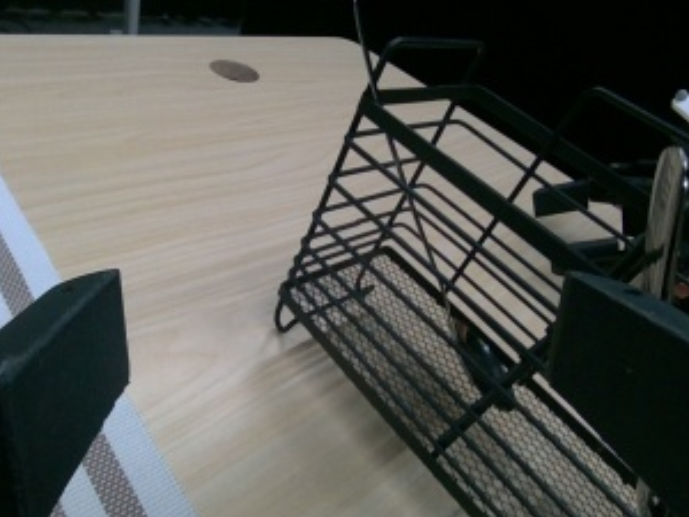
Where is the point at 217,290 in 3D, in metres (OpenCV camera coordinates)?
(-0.067, 0.017, 0.257)

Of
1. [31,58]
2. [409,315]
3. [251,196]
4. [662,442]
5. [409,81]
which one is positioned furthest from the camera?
[409,81]

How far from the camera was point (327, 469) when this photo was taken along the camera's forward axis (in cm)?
20.5

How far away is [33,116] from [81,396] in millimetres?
319

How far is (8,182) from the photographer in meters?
0.26

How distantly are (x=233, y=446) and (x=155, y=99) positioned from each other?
0.30 metres

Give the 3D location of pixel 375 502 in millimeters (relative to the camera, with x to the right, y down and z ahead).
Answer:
(12, 98, 202)

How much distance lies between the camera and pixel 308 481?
0.650 feet

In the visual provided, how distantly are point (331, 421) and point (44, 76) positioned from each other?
1.109 feet

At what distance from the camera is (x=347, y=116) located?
483 millimetres

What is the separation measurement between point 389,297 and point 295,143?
172 mm

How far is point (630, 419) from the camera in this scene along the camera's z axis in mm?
82

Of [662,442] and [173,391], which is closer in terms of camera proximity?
[662,442]

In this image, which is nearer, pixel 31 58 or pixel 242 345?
pixel 242 345

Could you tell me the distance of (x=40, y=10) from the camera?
189.2cm

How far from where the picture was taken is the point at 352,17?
5.375 feet

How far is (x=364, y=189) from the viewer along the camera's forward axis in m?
0.39

